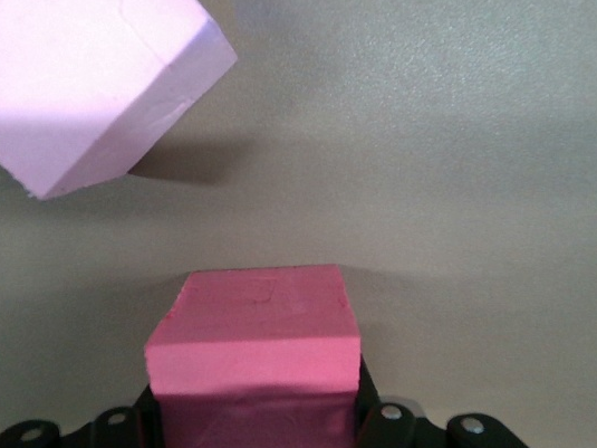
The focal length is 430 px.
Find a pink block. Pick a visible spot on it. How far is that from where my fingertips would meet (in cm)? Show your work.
Where the fingertips would meet: pixel (265, 369), depth: about 16.4 cm
Pink block: pixel (252, 355), depth: about 11.5 cm
Ahead = object depth - fingertip depth = 11.5 - 16.4 = -4.9 cm
Right of the fingertips: about 0.0 cm
Down from the fingertips: about -2.1 cm
Total distance = sqrt(ahead^2 + right^2 + down^2) = sqrt((-4.9)^2 + 0.0^2 + (-2.1)^2) = 5.3 cm
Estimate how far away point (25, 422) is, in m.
0.106
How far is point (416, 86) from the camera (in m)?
0.160
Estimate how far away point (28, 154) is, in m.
0.106
